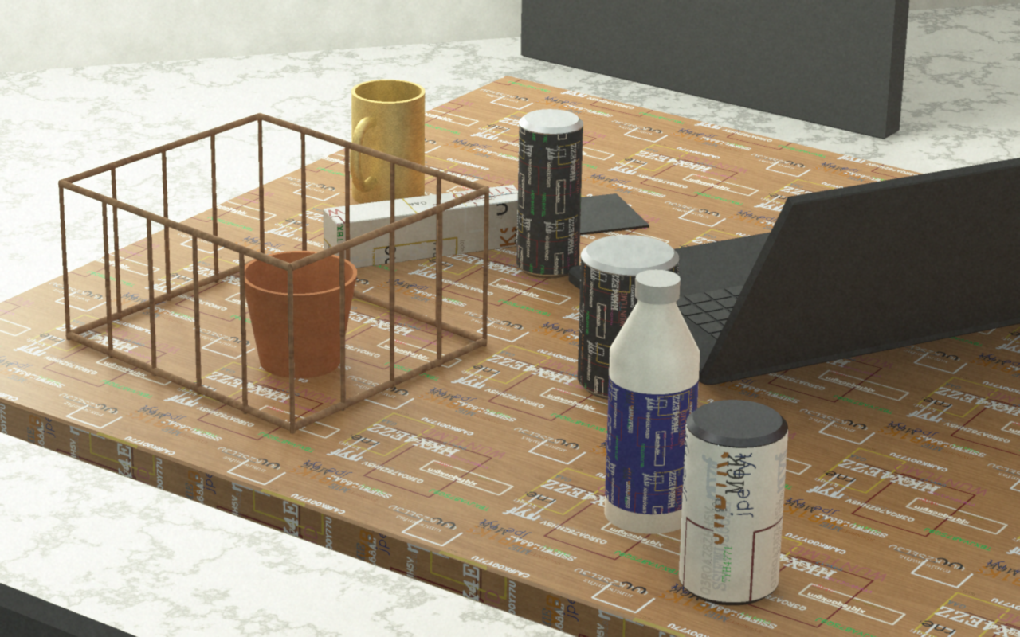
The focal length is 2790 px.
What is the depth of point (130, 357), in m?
2.16
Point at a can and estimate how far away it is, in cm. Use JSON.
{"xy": [732, 502], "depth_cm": 179.6}
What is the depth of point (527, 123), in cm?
229.3
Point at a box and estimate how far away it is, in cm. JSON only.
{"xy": [422, 232], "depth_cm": 236.1}
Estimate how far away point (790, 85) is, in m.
4.66
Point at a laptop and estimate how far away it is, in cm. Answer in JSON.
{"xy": [857, 273], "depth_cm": 209.6}
